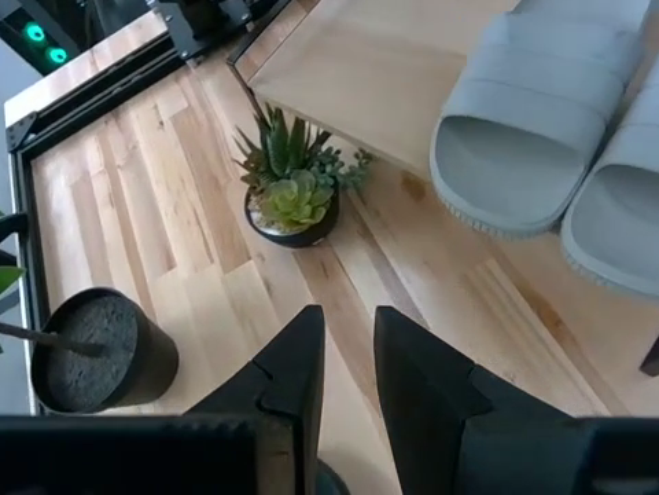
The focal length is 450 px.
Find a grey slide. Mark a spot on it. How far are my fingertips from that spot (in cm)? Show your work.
Where the fingertips would meet: at (357, 329), depth ≈ 11.0 cm
Grey slide: at (527, 110), depth ≈ 26.0 cm
Forward = object depth − fingertip depth = 26.0 − 11.0 = 15.0 cm
Right of the fingertips ≈ 11.4 cm
Down from the fingertips ≈ -10.2 cm
Distance = √(forward² + right² + down²) = √(15.0² + 11.4² + (-10.2)²) = 21.4 cm
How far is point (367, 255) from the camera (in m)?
0.473
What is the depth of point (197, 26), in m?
0.677
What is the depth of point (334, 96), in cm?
38.6
